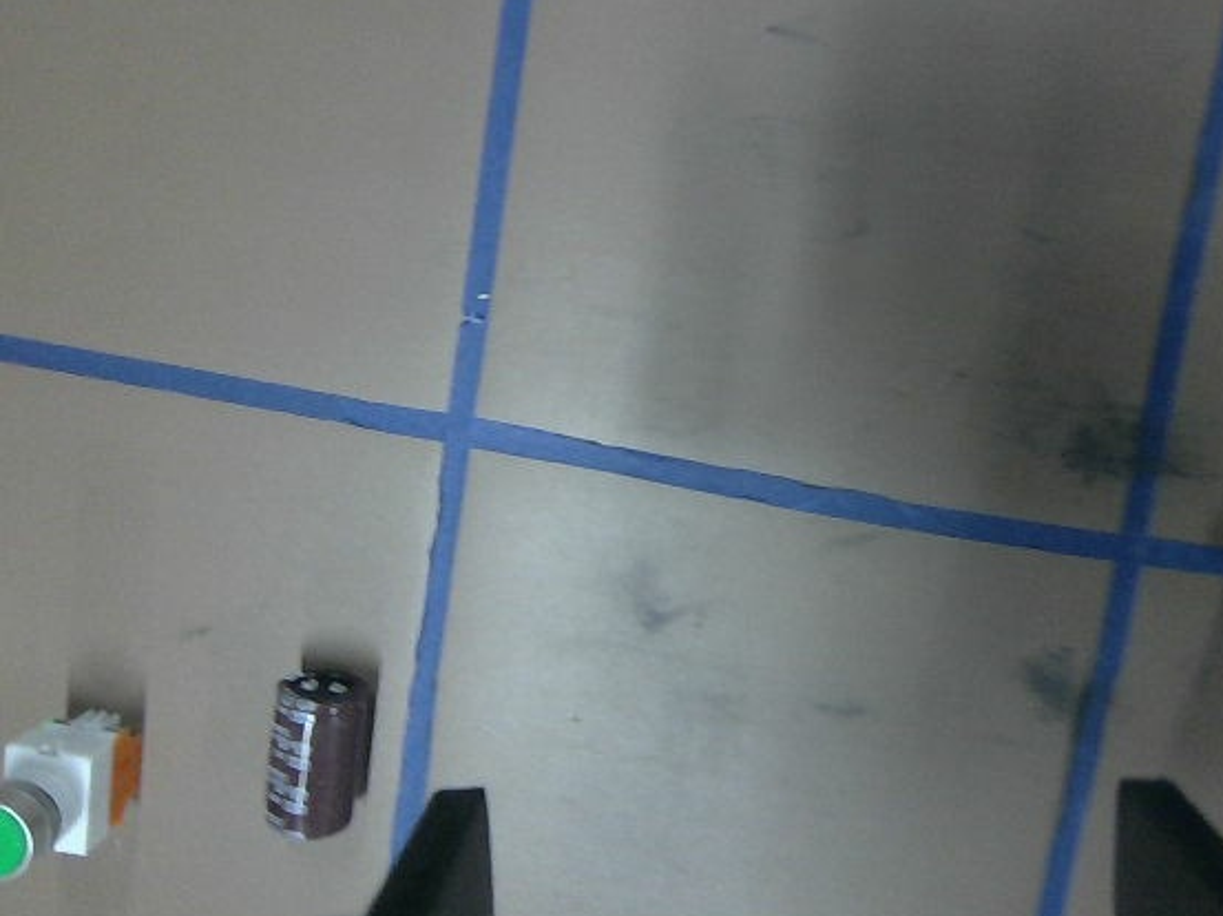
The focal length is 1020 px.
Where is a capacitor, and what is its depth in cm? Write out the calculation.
Pixel: (317, 773)
Endpoints: (311, 838), (326, 671)
Size in pixels = √((326 − 311)² + (838 − 671)²) = 168 px
Actual size ≈ 5.7 cm
Depth = focal length × actual size ÷ size in pixels = 1020 × 5.7 ÷ 168 = 34.6 cm
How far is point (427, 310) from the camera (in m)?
0.359
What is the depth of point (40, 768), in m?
0.346
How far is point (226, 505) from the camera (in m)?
0.370
